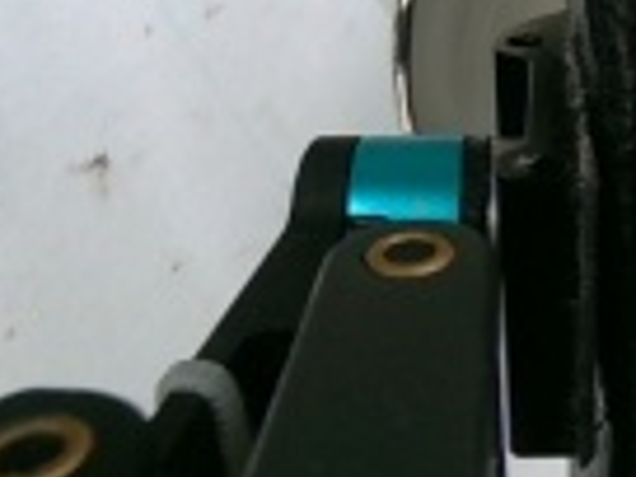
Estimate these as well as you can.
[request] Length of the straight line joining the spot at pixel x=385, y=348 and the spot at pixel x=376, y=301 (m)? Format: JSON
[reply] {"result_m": 0.006}
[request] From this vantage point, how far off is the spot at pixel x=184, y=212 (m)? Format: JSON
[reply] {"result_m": 0.306}
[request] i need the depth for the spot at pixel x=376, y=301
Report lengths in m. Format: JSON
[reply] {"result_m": 0.074}
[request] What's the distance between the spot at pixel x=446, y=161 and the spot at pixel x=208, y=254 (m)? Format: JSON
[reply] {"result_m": 0.210}
